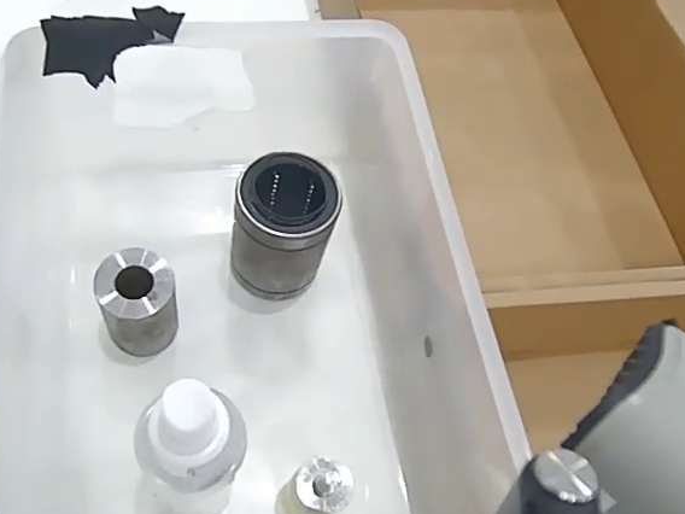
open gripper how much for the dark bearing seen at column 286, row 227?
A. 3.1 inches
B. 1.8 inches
B.
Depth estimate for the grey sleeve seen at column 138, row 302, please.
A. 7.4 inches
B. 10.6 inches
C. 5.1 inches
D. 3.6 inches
B.
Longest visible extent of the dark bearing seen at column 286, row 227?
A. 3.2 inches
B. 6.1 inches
A.
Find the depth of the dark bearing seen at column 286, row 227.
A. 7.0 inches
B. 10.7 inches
B.
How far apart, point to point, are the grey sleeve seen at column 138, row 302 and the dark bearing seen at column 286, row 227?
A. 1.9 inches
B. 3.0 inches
B.
